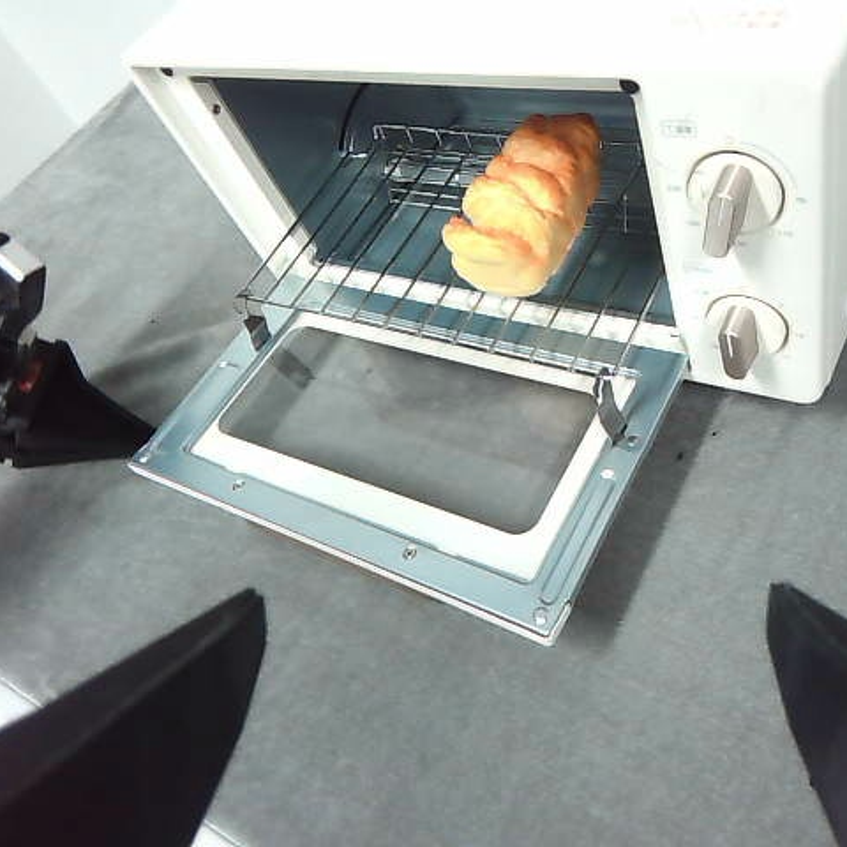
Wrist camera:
In the gripper's own frame, the bread's up/down displacement from the approach line is 29 mm up.
The horizontal offset in the image from the tool tip to the bread is 5 mm right.
The approach-axis offset between the TCP and the bread is 295 mm.
